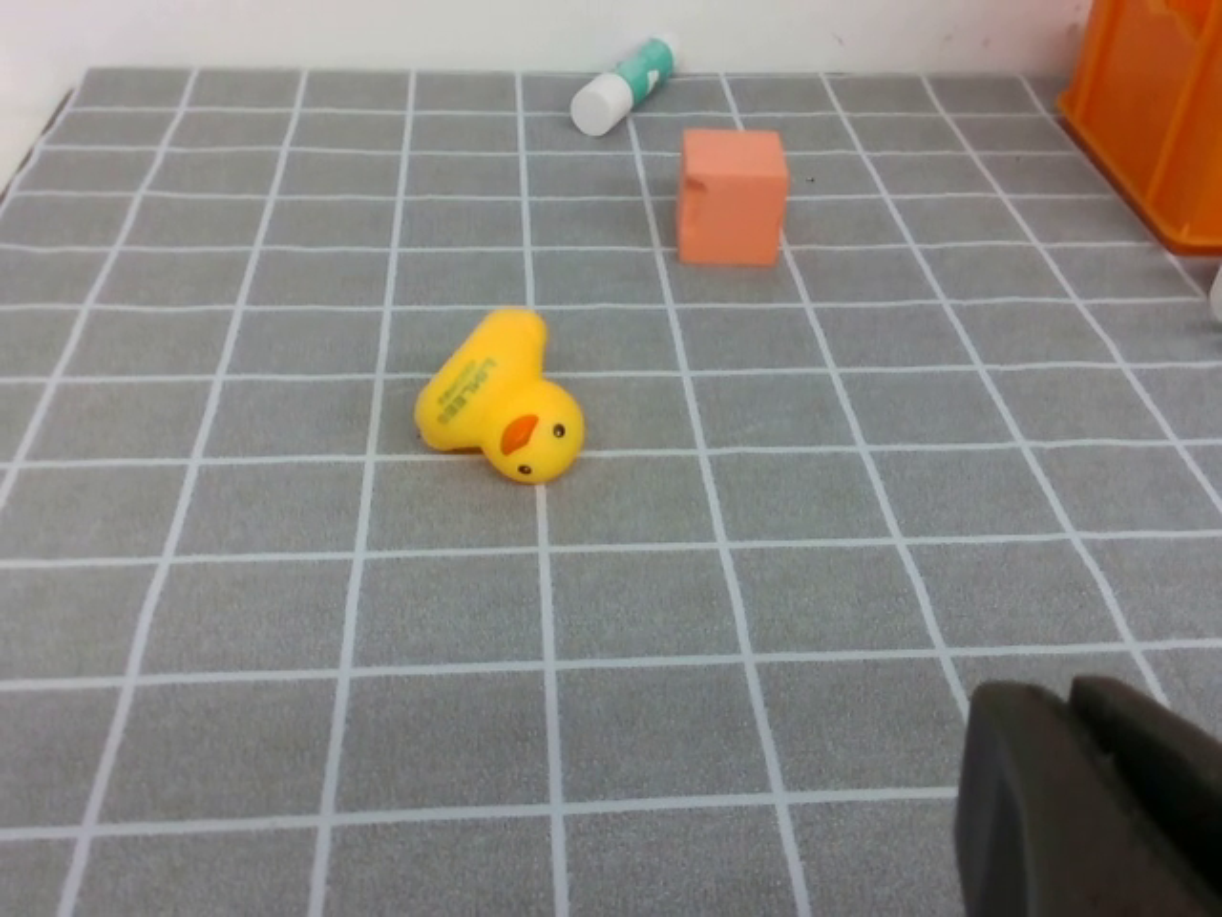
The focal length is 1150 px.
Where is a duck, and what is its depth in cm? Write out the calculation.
Location: (501, 405)
Opposite edges: (454, 354), (573, 461)
Span in pixels = √((573 − 454)² + (461 − 354)²) = 160 px
Physical span ≈ 4.5 cm
Depth = focal length × physical span / span in pixels = 1150 × 4.5 / 160 = 32.3 cm
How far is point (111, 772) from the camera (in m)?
0.258
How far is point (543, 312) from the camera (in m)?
0.405
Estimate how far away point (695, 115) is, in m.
0.533
